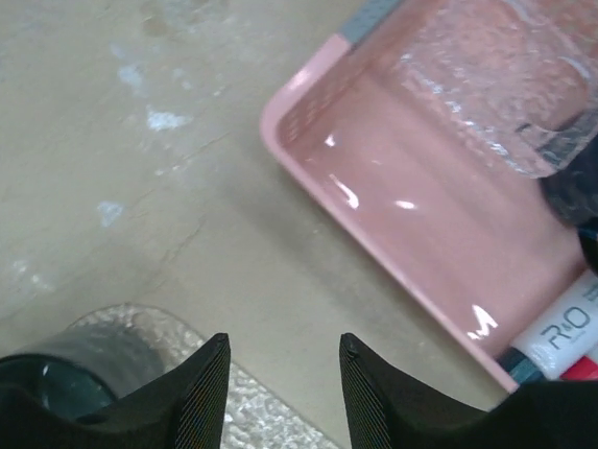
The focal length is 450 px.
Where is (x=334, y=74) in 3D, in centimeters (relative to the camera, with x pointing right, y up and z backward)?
(1.9, 7.9, -23.9)

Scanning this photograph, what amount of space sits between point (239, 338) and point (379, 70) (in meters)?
0.201

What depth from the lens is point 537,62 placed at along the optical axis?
253mm

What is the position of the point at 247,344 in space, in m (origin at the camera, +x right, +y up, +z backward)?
(-0.034, -0.079, -0.298)

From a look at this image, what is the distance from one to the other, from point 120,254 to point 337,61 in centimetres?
18.3

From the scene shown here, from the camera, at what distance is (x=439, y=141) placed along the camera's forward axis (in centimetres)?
30.5

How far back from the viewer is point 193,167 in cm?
29.8

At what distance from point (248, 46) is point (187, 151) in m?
0.081

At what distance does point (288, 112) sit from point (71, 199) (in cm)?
16.6

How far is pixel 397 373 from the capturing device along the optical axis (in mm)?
101

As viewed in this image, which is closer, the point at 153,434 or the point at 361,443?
the point at 153,434

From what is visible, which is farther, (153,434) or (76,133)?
(76,133)

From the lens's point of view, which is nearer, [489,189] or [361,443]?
[361,443]

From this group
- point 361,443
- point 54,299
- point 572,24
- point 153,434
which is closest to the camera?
point 153,434

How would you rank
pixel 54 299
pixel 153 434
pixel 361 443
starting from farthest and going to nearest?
1. pixel 54 299
2. pixel 361 443
3. pixel 153 434

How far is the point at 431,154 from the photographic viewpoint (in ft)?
0.998

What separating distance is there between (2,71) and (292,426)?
30.2 centimetres

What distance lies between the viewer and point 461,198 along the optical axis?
305 millimetres

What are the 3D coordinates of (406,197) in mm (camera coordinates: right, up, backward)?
(71, 18, -303)

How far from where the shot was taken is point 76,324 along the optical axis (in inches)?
11.50

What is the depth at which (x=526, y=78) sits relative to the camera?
0.255 m

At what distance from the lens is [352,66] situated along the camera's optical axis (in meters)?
0.260

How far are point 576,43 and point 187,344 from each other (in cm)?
28.8
